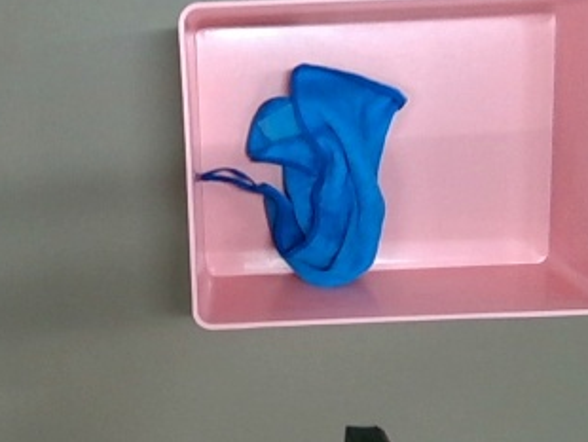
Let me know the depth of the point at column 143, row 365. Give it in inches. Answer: 26.1 inches.
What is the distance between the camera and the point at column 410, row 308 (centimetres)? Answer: 59.5 centimetres.
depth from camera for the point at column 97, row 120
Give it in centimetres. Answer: 60.9 centimetres.
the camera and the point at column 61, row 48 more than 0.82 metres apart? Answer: No.
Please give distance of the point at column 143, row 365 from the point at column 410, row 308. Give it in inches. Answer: 9.6 inches.
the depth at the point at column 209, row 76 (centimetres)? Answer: 61.6 centimetres.
